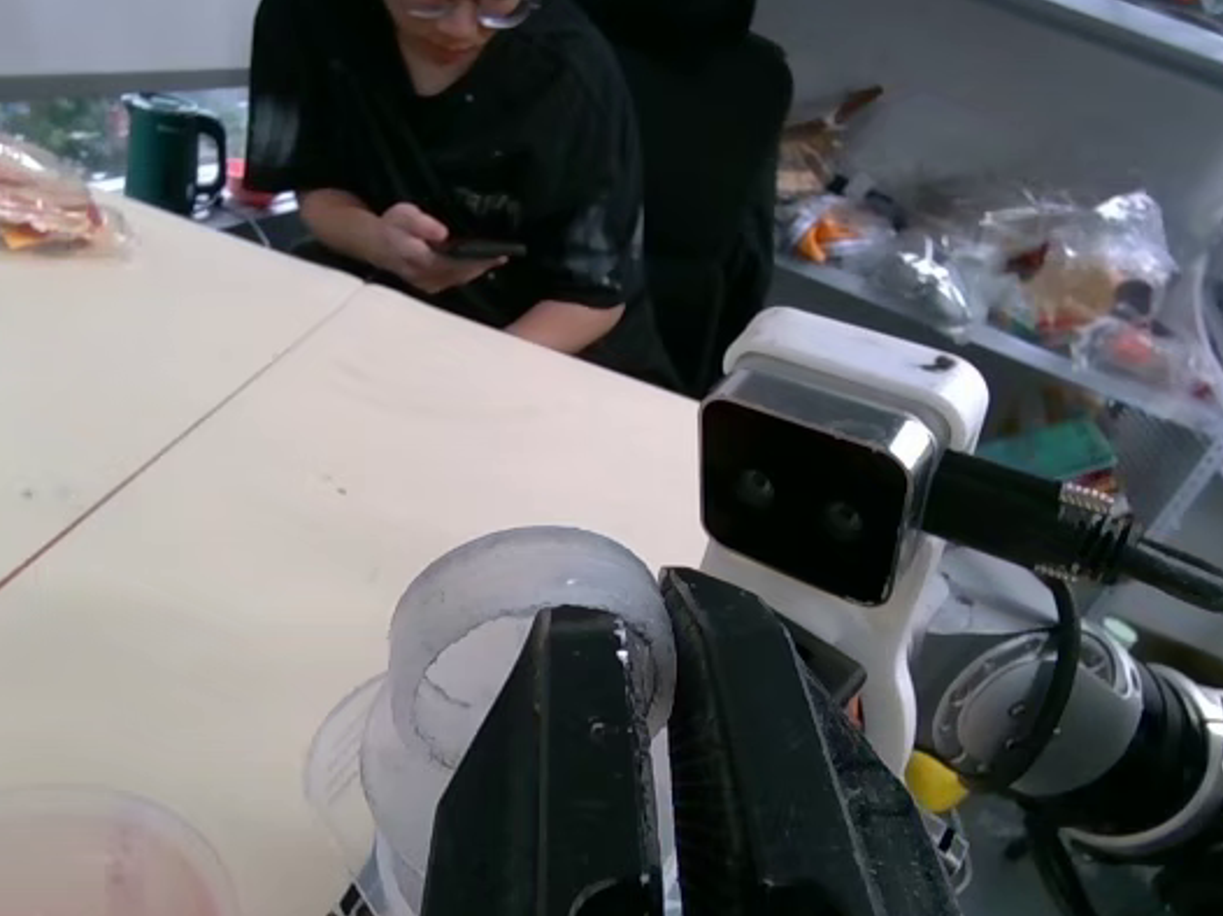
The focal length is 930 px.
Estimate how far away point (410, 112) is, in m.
0.956
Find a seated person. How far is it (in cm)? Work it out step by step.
Position in the image: (484, 136)
Edges: (248, 150), (641, 167)
Size in pixels = sqrt((641 - 248)**2 + (167 - 150)**2) = 393 px
Real size ~ 42.9 cm
Distance from the camera = focal length * real size / size in pixels = 930 * 42.9 / 393 = 101.5 cm
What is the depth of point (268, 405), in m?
0.509
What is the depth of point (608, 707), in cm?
7.2
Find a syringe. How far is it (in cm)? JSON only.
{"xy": [408, 821], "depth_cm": 11.3}
